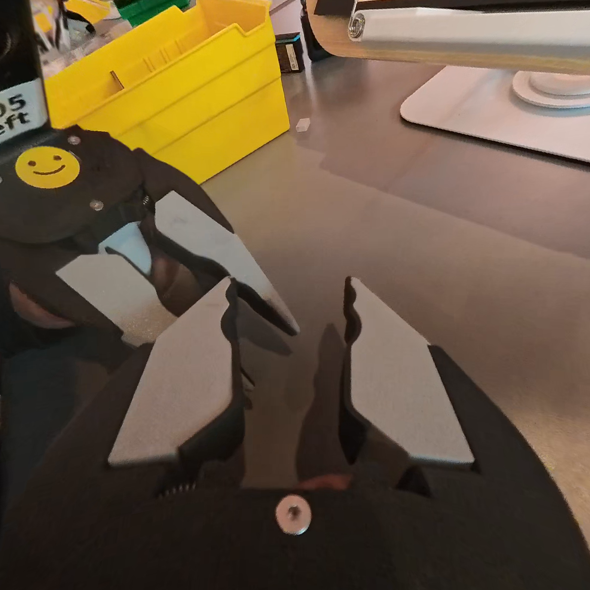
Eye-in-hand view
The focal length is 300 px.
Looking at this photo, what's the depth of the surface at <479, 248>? 7.5 inches
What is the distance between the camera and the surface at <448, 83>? 11.6 inches
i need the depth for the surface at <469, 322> 6.5 inches
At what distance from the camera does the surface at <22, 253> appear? 5.2 inches
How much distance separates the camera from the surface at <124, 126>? 10.3 inches
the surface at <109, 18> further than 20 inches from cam yep
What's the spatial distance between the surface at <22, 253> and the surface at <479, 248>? 9.5 inches
